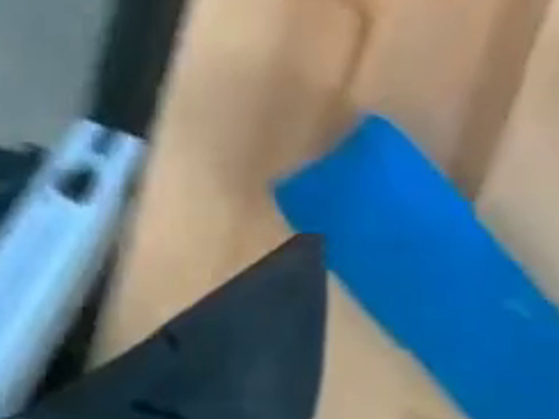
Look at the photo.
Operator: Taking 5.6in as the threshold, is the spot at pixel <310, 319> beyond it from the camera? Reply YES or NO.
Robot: NO
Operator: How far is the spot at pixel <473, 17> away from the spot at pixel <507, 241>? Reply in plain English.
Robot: It's about 2.5in.
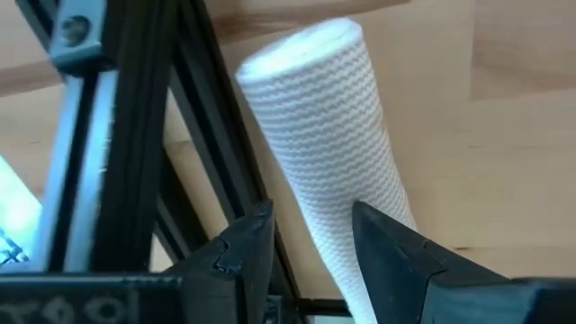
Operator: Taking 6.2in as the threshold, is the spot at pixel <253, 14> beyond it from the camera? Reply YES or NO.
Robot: NO
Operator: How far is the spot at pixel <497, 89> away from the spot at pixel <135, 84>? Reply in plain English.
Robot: It's about 5.3in.
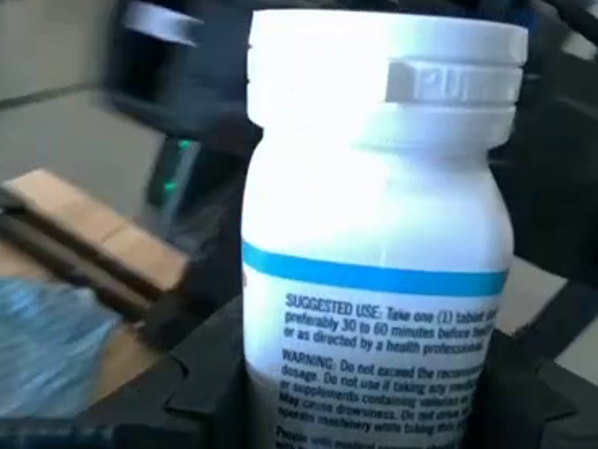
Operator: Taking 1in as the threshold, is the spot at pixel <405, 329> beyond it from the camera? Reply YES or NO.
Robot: YES
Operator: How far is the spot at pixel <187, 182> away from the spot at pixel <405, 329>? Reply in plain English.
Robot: It's about 77.7in.
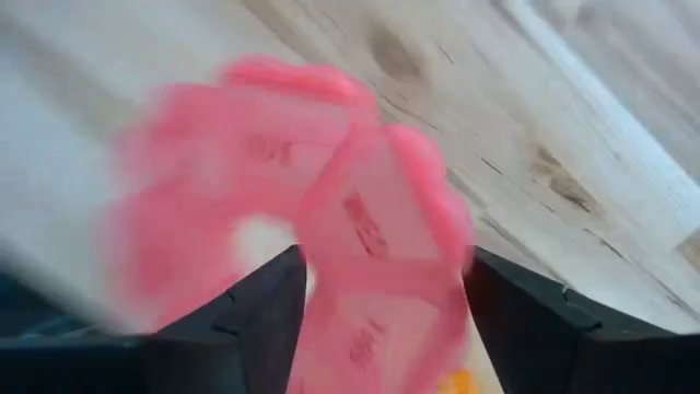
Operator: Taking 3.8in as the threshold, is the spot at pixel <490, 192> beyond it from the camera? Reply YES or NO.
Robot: YES
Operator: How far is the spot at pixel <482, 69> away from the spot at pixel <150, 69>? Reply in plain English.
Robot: It's about 7.0in.
